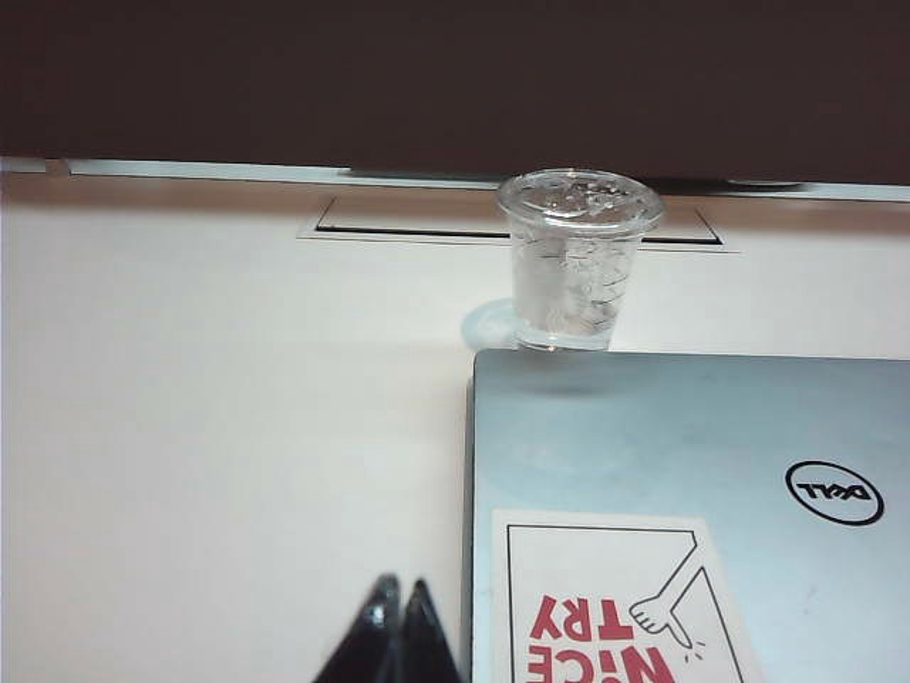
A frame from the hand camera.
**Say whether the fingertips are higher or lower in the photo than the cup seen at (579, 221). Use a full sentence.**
The fingertips are lower in the photo.

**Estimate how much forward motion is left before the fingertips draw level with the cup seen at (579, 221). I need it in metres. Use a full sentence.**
For the fingertips to be even with the cup seen at (579, 221), the arm must advance 0.265 metres.

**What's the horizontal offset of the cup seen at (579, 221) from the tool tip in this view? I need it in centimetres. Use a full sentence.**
The lateral move that lines the hand up with the cup seen at (579, 221) is 6.6 centimetres right.

